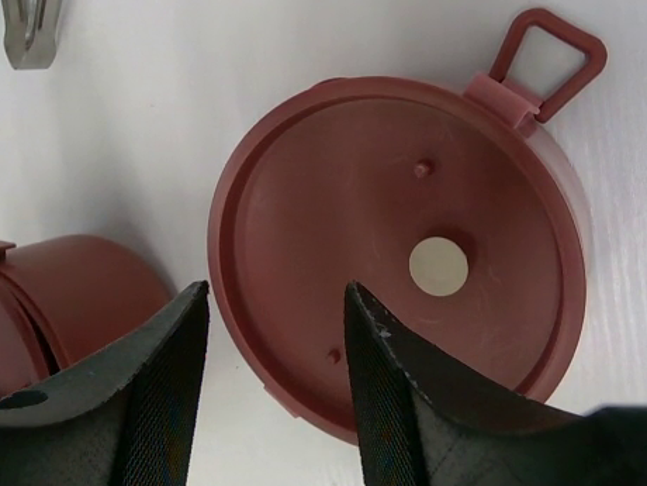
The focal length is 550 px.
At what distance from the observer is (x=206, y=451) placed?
373 mm

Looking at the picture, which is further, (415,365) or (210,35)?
(210,35)

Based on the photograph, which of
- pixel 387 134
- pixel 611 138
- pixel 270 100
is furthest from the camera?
pixel 270 100

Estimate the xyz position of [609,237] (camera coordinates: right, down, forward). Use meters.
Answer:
(0.117, -0.003, 0.233)

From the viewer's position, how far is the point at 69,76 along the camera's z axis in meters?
0.349

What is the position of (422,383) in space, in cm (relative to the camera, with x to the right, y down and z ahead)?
(1.5, 2.1, 8.4)

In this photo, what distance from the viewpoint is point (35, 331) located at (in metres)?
0.268

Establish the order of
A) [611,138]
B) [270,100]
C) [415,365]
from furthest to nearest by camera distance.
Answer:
[270,100] > [611,138] > [415,365]

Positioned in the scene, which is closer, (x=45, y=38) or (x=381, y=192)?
(x=381, y=192)

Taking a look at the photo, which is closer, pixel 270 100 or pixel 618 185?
pixel 618 185

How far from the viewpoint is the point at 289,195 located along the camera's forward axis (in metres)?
0.225

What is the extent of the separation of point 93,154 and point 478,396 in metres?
0.337

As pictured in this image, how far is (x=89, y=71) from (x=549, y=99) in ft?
0.893

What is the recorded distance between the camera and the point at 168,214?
338 mm

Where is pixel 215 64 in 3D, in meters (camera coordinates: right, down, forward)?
(-0.059, -0.099, 0.297)

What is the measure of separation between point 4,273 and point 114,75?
5.42 inches

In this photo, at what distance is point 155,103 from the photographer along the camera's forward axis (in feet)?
1.055

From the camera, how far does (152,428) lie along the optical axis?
83mm

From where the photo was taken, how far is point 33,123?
1.230 ft

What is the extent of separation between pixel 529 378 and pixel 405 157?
0.286ft

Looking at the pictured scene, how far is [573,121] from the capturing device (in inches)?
8.99

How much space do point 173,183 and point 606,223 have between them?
0.231 metres

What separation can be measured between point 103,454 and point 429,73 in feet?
0.738
